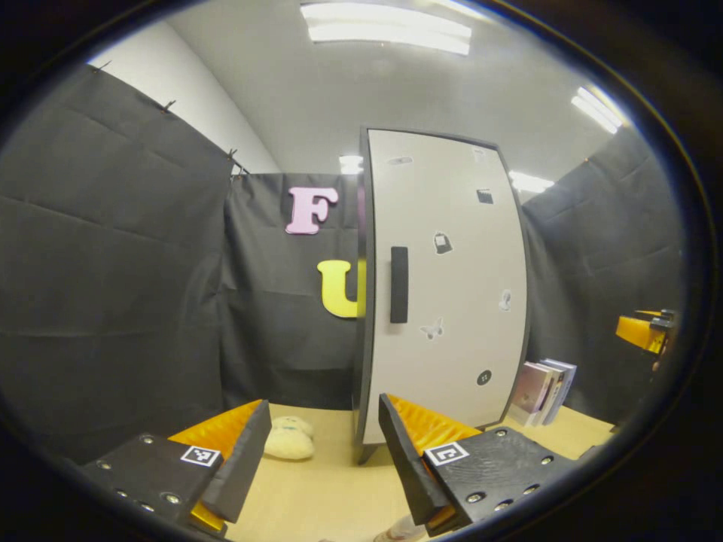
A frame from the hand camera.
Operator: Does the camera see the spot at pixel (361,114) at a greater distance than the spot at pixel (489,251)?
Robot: yes
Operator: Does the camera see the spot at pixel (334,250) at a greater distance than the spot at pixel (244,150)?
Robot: no
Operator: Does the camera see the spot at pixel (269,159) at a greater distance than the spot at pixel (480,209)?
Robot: yes
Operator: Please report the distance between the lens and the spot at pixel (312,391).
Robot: 1.07 meters or so.
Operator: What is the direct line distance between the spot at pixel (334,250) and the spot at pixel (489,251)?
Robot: Straight line: 0.97 meters.
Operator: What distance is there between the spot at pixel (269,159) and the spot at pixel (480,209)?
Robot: ~3.49 meters
